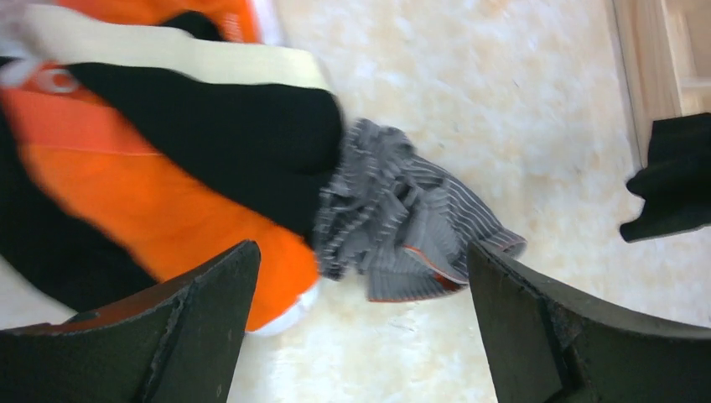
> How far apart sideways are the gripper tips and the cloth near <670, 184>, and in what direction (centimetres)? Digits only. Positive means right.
18.7
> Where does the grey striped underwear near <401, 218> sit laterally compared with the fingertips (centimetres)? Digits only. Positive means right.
3.0
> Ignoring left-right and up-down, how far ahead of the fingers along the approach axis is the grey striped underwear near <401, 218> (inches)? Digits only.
3.4
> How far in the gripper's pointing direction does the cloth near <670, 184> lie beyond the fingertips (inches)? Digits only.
2.6
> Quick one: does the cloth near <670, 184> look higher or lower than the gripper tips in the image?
higher
